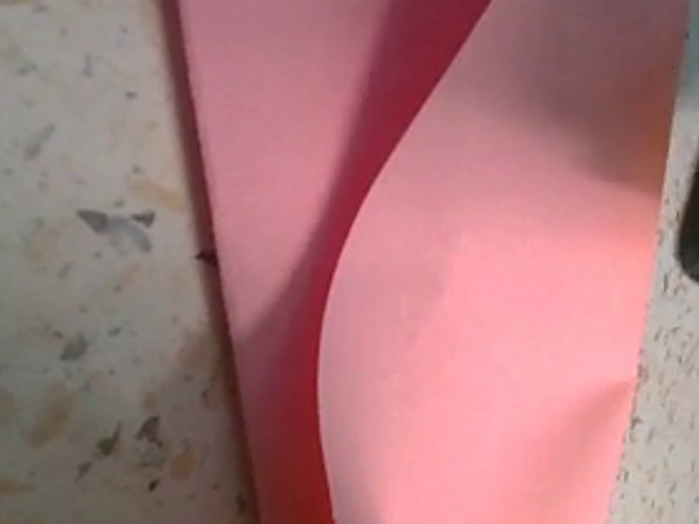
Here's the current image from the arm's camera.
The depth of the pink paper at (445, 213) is 0.103 m.
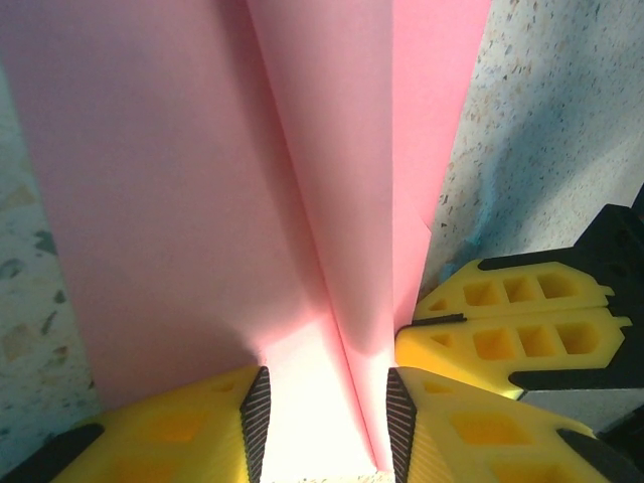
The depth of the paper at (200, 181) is 0.062 m.
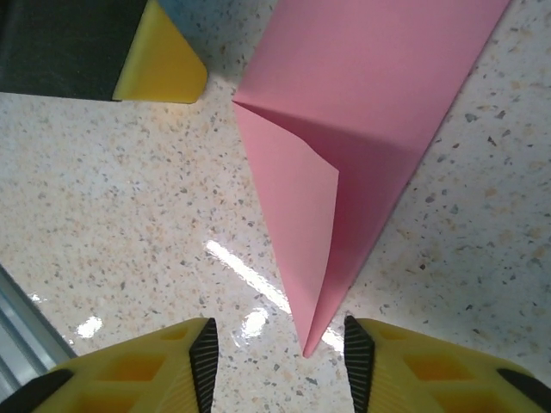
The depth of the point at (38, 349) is 0.237 m.
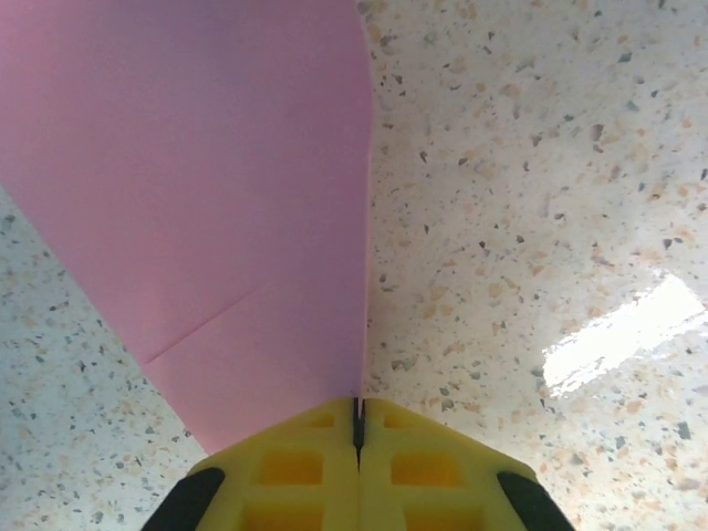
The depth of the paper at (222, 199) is 0.111 m.
